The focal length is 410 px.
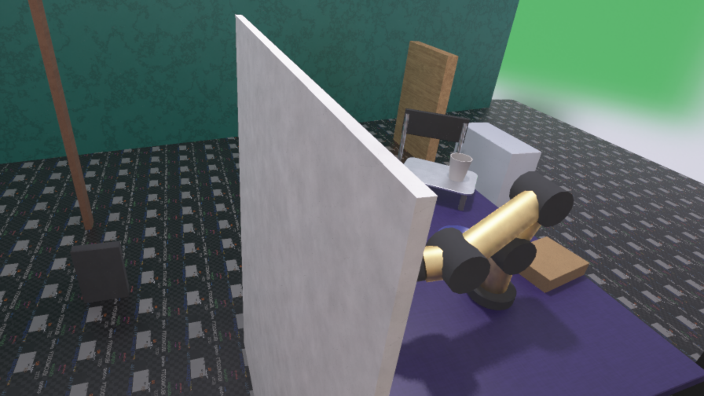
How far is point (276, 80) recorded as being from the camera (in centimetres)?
78.5

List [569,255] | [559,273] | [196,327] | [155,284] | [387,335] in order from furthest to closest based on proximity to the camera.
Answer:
[155,284], [196,327], [569,255], [559,273], [387,335]

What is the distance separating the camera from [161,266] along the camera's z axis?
92.34 inches

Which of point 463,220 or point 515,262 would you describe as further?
point 463,220

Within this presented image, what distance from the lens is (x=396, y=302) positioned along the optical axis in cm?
39.2

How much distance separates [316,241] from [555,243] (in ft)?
3.161

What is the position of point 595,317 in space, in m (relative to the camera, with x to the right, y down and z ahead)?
(0.641, 0.314, 1.075)

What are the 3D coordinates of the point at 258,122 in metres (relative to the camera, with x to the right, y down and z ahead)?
(-0.233, -0.190, 1.019)

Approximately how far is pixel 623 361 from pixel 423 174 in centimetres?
85.1

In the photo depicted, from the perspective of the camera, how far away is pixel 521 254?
98.1 centimetres

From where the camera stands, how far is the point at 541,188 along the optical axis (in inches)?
36.94

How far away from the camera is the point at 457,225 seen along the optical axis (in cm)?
135.7

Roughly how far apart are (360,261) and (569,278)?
37.98 inches

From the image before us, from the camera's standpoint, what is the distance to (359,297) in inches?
18.69

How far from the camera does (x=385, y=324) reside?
41.4 cm

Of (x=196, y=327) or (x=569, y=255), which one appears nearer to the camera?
(x=569, y=255)

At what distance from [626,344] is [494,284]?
1.115 feet
